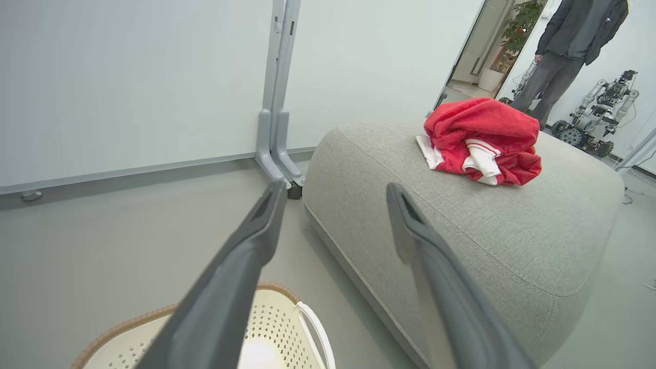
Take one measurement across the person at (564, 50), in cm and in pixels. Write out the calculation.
Real size ≈ 43.9 cm
Edge pixels: (543, 33), (584, 65)
Apparent size = √((584 − 543)² + (65 − 33)²) = 52 px
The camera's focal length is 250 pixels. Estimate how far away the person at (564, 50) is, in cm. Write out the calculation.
Depth = focal length × real size ÷ apparent size = 250 × 43.9 ÷ 52 = 211.1 cm
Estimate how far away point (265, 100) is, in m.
0.787
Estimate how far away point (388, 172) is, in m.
0.464
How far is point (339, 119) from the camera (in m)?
1.026
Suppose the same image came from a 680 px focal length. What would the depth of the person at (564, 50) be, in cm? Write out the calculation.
Depth = focal length × real size ÷ apparent size = 680 × 43.9 ÷ 52 = 574.1 cm
